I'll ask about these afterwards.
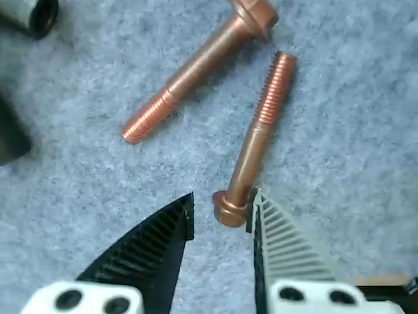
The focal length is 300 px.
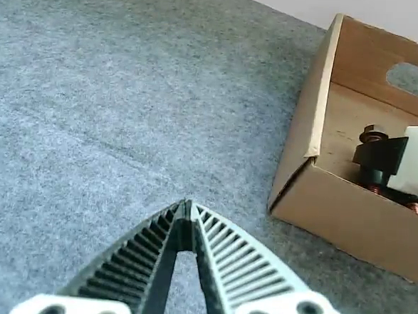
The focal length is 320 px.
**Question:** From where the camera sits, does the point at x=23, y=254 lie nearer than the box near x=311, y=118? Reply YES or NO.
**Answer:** YES.

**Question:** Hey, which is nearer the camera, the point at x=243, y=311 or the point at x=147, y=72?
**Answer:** The point at x=243, y=311.

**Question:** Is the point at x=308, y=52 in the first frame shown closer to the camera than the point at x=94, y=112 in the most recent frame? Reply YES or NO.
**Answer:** YES.

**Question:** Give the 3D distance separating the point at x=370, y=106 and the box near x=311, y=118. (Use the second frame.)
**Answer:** 0.156 metres.

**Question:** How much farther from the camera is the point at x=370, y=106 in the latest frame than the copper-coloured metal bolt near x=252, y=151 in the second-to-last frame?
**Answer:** 0.192 metres.

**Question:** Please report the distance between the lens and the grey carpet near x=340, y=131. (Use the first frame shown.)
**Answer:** 0.123 metres.

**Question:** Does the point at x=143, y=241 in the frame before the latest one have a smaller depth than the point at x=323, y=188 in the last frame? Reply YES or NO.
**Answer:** YES.

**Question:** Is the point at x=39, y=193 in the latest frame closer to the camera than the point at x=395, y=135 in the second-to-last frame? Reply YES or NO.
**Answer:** NO.

